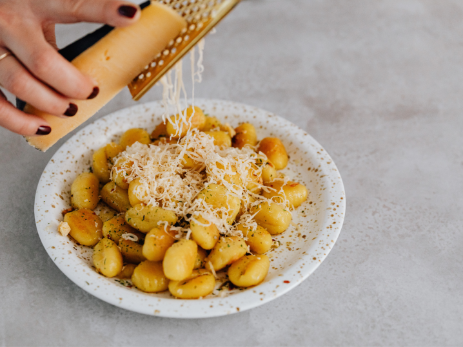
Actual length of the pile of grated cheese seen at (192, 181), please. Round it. 5 inches
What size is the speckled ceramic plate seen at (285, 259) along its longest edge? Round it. 9 inches
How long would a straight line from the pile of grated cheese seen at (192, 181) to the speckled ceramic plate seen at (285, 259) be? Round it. 3 inches
